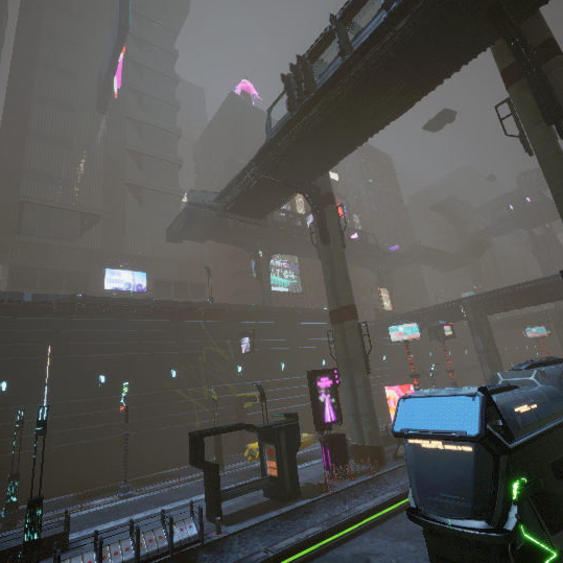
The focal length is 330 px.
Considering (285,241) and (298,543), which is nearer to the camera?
(298,543)

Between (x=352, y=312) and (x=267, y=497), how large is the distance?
1227cm

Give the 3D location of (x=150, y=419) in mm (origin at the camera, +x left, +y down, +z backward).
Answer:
(10427, 10955, -26070)

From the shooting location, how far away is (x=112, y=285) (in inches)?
1629

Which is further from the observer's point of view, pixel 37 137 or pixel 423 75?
pixel 37 137

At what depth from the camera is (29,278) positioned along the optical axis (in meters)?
36.4

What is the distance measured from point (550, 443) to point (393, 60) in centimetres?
1732

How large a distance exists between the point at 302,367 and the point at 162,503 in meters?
21.7

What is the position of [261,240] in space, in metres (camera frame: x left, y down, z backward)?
(2.67, -5.27, -43.03)

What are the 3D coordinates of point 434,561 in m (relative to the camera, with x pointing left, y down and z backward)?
(-4.01, 7.42, -9.18)

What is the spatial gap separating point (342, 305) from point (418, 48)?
600 inches

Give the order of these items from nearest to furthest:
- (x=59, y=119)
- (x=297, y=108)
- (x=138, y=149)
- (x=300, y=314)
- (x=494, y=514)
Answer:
(x=494, y=514), (x=297, y=108), (x=300, y=314), (x=59, y=119), (x=138, y=149)

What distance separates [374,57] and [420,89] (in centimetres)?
378

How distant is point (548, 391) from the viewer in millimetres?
14456

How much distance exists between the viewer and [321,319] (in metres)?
42.2

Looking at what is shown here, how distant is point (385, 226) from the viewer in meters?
79.7

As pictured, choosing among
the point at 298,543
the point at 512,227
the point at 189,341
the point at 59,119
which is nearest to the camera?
the point at 298,543

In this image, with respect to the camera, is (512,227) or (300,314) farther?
(512,227)

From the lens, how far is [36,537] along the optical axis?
11683mm

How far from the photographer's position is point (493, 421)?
9764 millimetres

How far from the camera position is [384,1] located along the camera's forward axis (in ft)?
51.2

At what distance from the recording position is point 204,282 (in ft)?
164

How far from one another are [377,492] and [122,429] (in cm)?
1823
